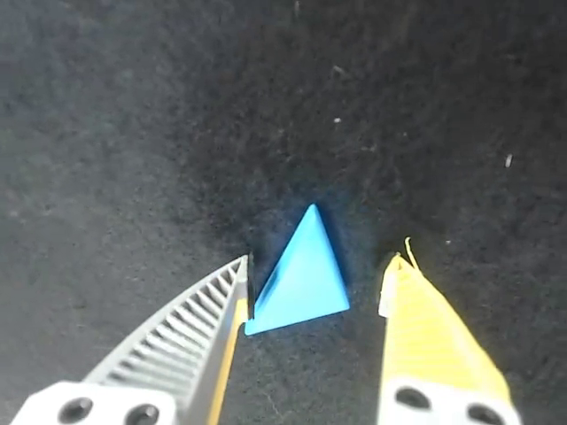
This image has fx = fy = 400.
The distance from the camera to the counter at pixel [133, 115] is 11.4 centimetres.
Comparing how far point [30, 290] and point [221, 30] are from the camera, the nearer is point [221, 30].
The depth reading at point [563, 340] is 14.1 centimetres.
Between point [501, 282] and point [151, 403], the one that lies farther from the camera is point [501, 282].
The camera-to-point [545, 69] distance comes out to 10.3 centimetres.
